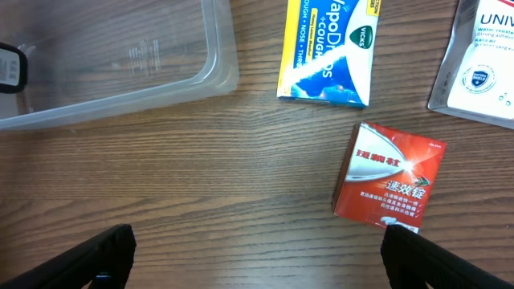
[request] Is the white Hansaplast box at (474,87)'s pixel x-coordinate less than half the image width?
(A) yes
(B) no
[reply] (B) no
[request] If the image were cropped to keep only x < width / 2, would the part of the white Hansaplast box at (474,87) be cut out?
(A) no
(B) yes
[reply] (B) yes
